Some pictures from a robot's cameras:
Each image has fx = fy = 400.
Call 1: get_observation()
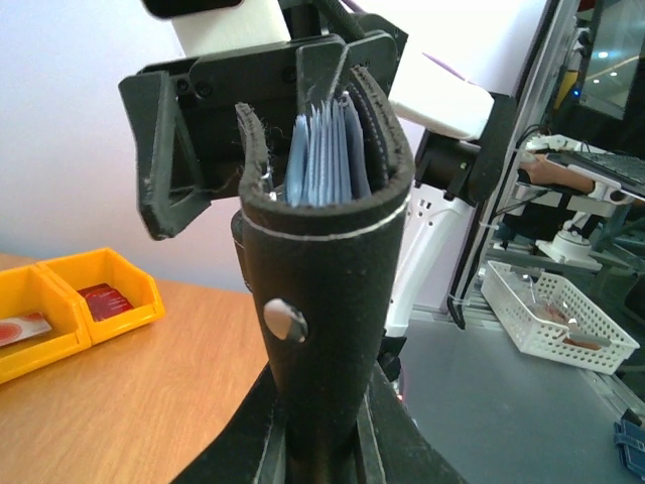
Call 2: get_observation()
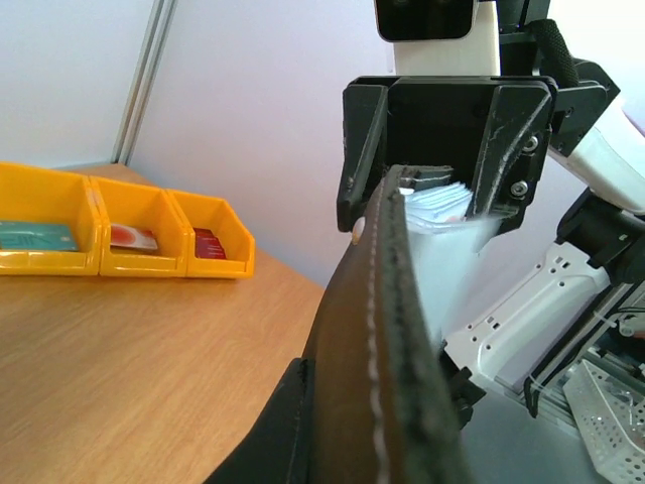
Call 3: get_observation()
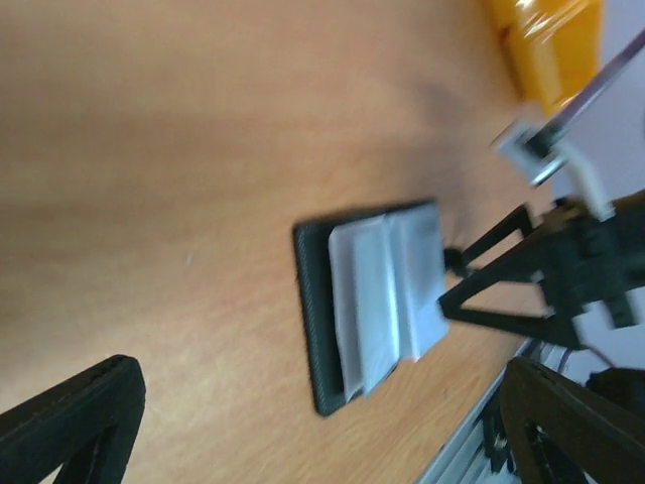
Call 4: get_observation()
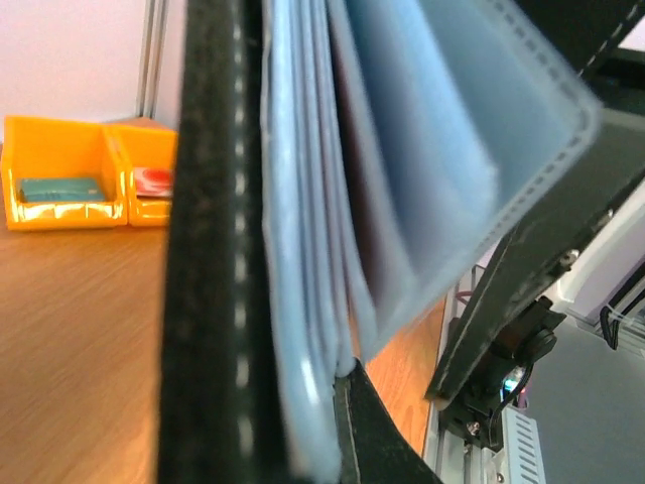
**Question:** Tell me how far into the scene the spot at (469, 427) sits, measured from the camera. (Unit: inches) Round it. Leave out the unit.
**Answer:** 17

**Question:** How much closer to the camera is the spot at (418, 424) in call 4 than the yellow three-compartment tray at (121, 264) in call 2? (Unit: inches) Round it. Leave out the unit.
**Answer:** 5

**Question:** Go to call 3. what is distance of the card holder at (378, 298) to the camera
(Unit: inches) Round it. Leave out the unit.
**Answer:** 9

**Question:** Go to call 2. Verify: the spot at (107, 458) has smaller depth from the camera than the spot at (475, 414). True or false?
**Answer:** True

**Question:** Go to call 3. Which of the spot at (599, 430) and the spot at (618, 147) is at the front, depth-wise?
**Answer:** spot at (599, 430)

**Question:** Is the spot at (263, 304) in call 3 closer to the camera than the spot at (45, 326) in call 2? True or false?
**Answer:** True

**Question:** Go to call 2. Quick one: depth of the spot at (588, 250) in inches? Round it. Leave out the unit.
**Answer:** 17

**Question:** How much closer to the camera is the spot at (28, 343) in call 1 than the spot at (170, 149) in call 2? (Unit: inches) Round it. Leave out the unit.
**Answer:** 12

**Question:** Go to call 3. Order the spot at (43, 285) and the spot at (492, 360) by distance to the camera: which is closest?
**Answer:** spot at (43, 285)

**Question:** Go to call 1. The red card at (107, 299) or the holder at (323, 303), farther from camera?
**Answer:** red card

